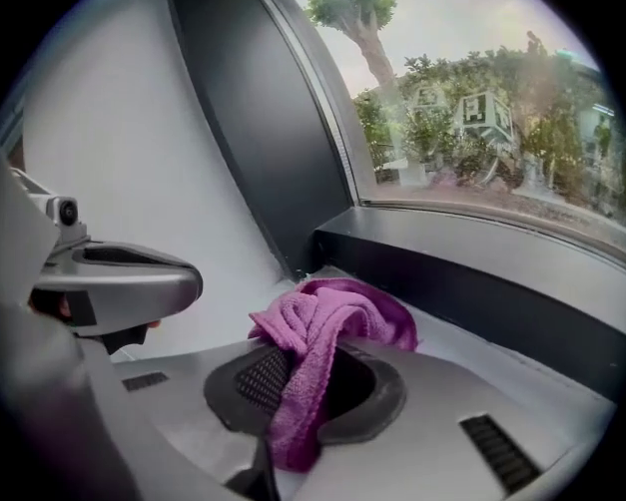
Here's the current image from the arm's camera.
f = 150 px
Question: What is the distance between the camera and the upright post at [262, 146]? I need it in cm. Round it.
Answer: 12 cm.

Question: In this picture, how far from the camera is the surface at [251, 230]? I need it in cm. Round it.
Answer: 17 cm.

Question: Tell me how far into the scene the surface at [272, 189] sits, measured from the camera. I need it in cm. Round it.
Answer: 13 cm.

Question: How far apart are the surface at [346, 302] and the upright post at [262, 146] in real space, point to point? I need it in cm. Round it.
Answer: 15 cm.

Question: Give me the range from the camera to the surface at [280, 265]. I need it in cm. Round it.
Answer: 20 cm.

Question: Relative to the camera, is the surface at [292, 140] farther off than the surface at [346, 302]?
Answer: Yes.

